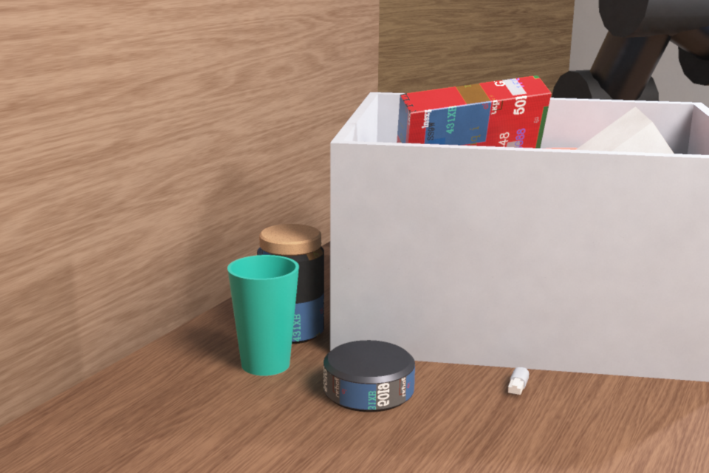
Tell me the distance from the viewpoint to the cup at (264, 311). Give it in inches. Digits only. 33.0
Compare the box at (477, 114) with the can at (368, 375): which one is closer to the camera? can
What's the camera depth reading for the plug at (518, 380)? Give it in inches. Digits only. 32.9
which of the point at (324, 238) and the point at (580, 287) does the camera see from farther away point at (324, 238)
